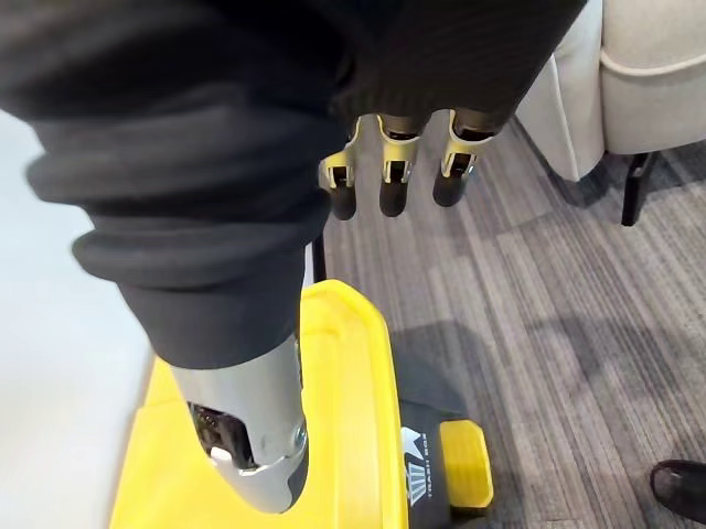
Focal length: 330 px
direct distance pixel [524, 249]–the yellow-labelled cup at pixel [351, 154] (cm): yellow-labelled cup not found
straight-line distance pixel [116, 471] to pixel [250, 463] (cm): 44.2
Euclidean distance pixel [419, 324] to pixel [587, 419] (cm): 30.5
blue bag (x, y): not in frame
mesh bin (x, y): can't see any mesh bin
